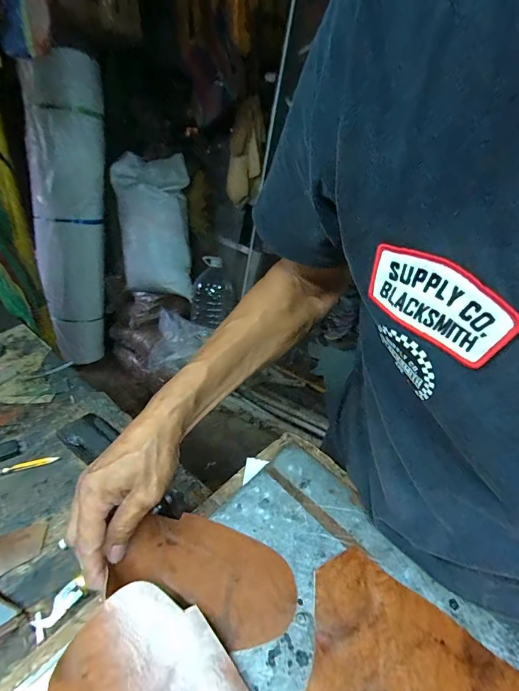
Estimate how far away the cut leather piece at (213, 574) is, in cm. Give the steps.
Opposite edges: (129, 542), (293, 617)
Physical size: about 15.7 cm
Apparent size = sqrt((293 - 129)^2 + (617 - 542)^2) = 180 px
Focal length: about 360 px
Depth = focal length * physical size / apparent size = 360 * 15.7 / 180 = 31.4 cm
